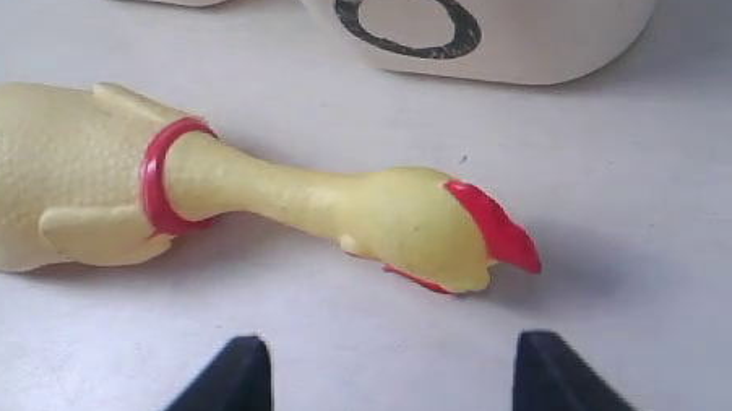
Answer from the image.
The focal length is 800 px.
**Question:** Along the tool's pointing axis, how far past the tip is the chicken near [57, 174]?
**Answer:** ~22.0 centimetres.

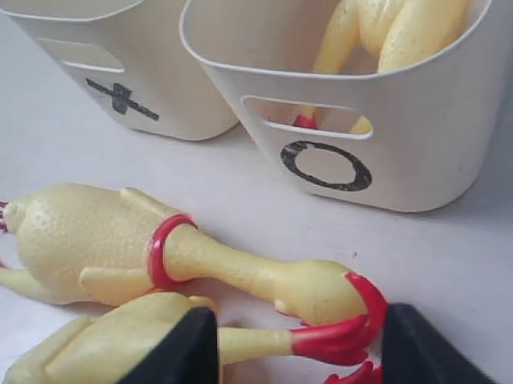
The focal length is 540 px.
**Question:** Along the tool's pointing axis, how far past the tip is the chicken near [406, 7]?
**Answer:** ~26.9 centimetres.

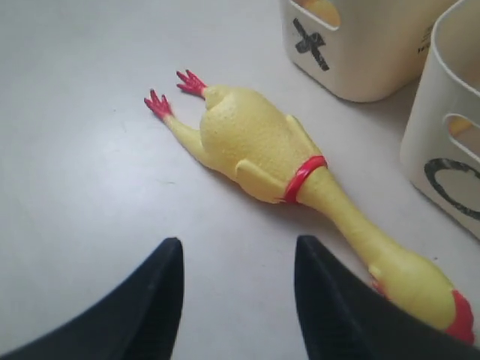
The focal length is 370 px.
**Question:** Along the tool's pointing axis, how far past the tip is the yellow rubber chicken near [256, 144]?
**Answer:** ~20.5 centimetres.

